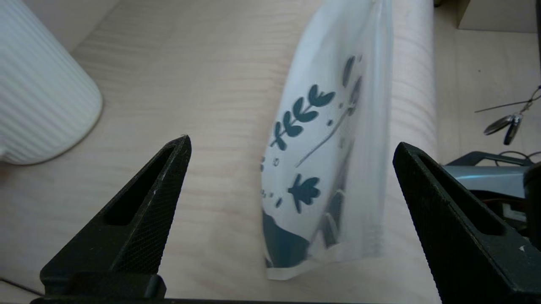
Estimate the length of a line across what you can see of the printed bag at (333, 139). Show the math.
Actual size ≈ 8.0 cm
Edges: (268, 140), (388, 139)
Apparent size = √((388 - 268)² + (140 - 139)²) = 120 px
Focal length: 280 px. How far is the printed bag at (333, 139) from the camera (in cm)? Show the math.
Depth = focal length × actual size / apparent size = 280 × 8.0 / 120 = 18.7 cm
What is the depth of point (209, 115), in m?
0.216
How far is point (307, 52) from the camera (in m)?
0.226
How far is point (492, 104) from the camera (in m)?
1.122
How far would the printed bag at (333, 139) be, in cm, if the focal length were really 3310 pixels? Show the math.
Depth = focal length × actual size / apparent size = 3310 × 8.0 / 120 = 220.7 cm
